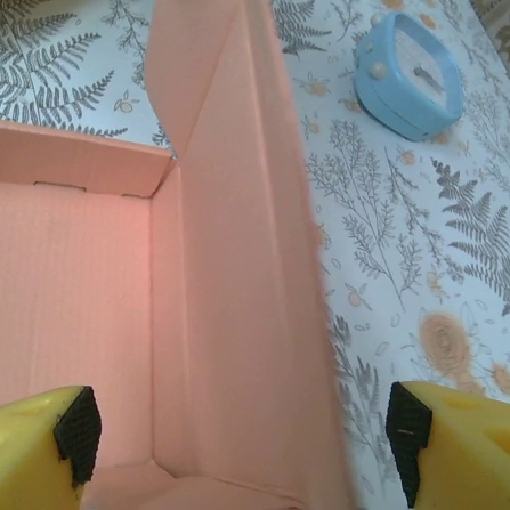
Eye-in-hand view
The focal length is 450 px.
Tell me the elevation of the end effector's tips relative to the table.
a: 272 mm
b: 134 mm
b
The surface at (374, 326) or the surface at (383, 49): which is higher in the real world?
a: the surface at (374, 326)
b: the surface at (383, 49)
b
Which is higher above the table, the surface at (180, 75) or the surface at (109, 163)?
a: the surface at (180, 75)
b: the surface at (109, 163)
a
